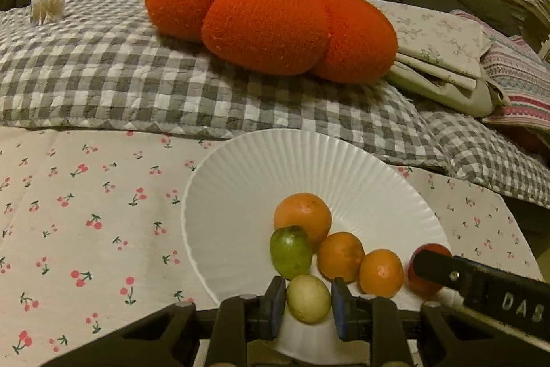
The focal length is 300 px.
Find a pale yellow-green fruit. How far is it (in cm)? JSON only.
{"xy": [307, 293], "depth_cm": 14.9}
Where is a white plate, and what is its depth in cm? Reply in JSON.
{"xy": [234, 192], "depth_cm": 21.4}
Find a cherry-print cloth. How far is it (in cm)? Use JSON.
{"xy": [91, 256], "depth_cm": 16.3}
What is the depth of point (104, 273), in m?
0.160
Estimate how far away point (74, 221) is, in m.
0.172
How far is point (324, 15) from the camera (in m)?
0.259
